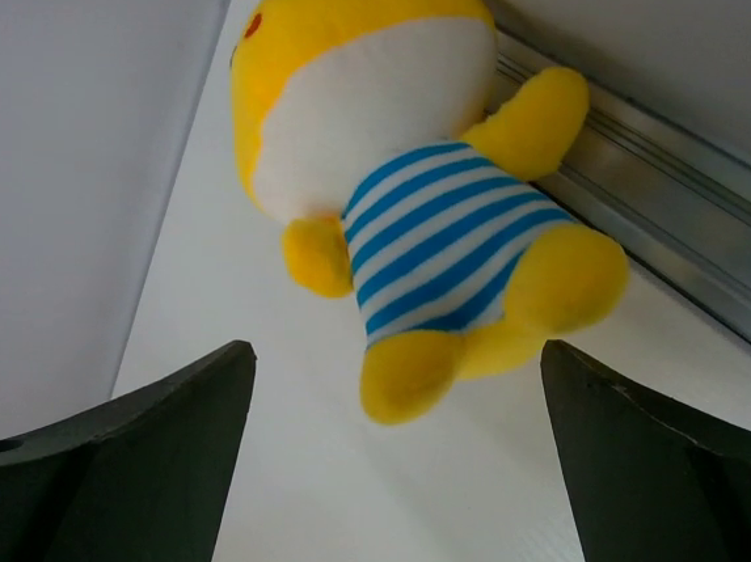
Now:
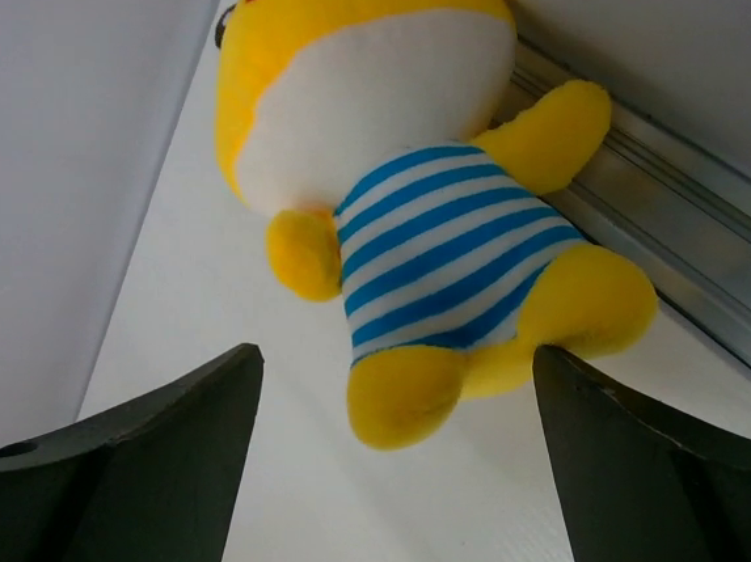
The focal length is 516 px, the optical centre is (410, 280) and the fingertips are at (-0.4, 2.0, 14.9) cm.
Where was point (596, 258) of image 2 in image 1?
[572, 237]
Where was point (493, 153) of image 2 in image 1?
[479, 146]
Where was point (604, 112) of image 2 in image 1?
[582, 95]
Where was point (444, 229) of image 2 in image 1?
[435, 222]
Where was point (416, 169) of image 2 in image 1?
[406, 169]
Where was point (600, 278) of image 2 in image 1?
[576, 255]
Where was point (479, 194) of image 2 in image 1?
[464, 187]
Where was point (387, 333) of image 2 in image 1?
[392, 321]
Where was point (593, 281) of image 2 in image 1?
[569, 258]
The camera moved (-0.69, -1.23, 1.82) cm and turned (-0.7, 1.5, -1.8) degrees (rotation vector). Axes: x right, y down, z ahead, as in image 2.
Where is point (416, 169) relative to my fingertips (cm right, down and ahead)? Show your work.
In image 1: (406, 169)
Lens distortion: small
Without the rotation = (406, 169) rotated by (0.7, -1.5, 1.8) degrees = (396, 162)
Disparity in x = 396 - 416 = -20 px
Pixels from centre = 396 - 410 = -14 px
Depth = (focal length × move right - pixels from centre × move ahead) / disparity = (516 × (-0.69) - (-14) × 1.82) / (-20) = (-356.04 - (-25.48)) / (-20) = -330.56 / (-20) = 16.5 cm
Right of the camera = (x - centre x) × depth / focal length = (416 - 410) × 16.5 / 516 = 0.2 cm
Down from the camera = (y - centre y) × depth / focal length = (169 - 280) × 16.5 / 516 = -3.5 cm
From the fingertips = (right, down, depth) - fingertips = (0.2, -3.5, 16.5) - (-0.4, 2.0, 14.9) = (0.6, -5.5, 1.6) cm
Would closing now pinch that exact spot? no
